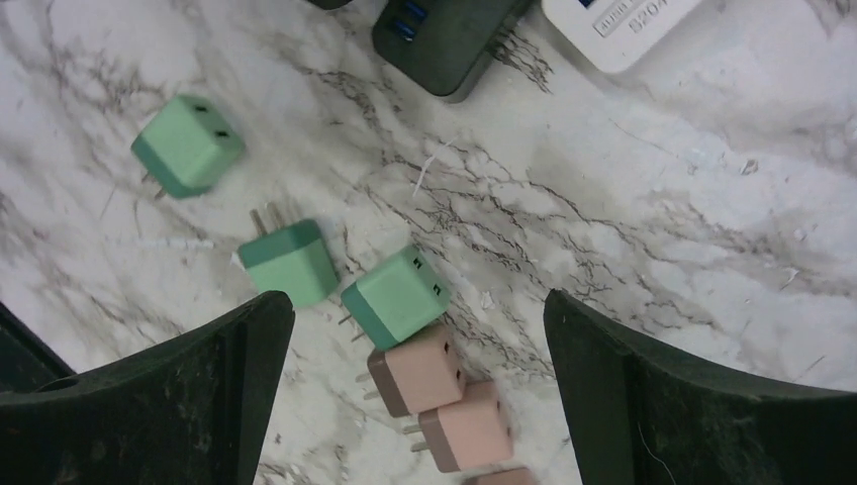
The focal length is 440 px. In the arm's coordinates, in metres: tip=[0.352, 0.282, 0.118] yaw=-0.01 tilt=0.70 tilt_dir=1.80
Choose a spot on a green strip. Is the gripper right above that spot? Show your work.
Green strip: at (180, 191)
Spot straight below the gripper: (457, 244)
Offset right in the image ≈ -0.153 m
Offset up in the image ≈ 0.030 m
Image right, in the arm's axes = (cos(yaw), sin(yaw)) = (cos(-0.01), sin(-0.01)) = (1.000, -0.010)
Image up, in the arm's axes = (-sin(yaw), cos(yaw)) = (0.010, 1.000)
Move = offset right × image right + offset up × image up = -0.153 × (1.000, -0.010) + 0.030 × (0.010, 1.000) = (-0.153, 0.032) m
New position = tip + move = (0.352, 0.282) + (-0.153, 0.032) = (0.199, 0.314) m
Distance to move = √((-0.153)² + 0.032²) = 0.156 m
Lined up (within 0.02 m)? 0.156 ≥ 0.02, so no
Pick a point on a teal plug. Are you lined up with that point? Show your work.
Teal plug: at (397, 297)
Spot straight below the gripper: (457, 244)
Offset right in the image ≈ -0.029 m
Offset up in the image ≈ -0.025 m
Image right, in the arm's axes = (cos(yaw), sin(yaw)) = (cos(-0.01), sin(-0.01)) = (1.000, -0.010)
Image up, in the arm's axes = (-sin(yaw), cos(yaw)) = (0.010, 1.000)
Move = offset right × image right + offset up × image up = -0.029 × (1.000, -0.010) + (-0.025) × (0.010, 1.000) = (-0.029, -0.025) m
New position = tip + move = (0.352, 0.282) + (-0.029, -0.025) = (0.323, 0.257) m
Distance to move = √((-0.029)² + (-0.025)²) = 0.038 m
Lined up (within 0.02 m)? 0.038 ≥ 0.02, so no
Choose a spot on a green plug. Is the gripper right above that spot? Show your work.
Green plug: at (186, 147)
Spot straight below the gripper: (457, 244)
Offset right in the image ≈ -0.145 m
Offset up in the image ≈ 0.055 m
Image right, in the arm's axes = (cos(yaw), sin(yaw)) = (cos(-0.01), sin(-0.01)) = (1.000, -0.010)
Image up, in the arm's axes = (-sin(yaw), cos(yaw)) = (0.010, 1.000)
Move = offset right × image right + offset up × image up = -0.145 × (1.000, -0.010) + 0.055 × (0.010, 1.000) = (-0.144, 0.056) m
New position = tip + move = (0.352, 0.282) + (-0.144, 0.056) = (0.208, 0.338) m
Distance to move = √((-0.144)² + 0.056²) = 0.155 m
Lined up (within 0.02 m)? 0.155 ≥ 0.02, so no
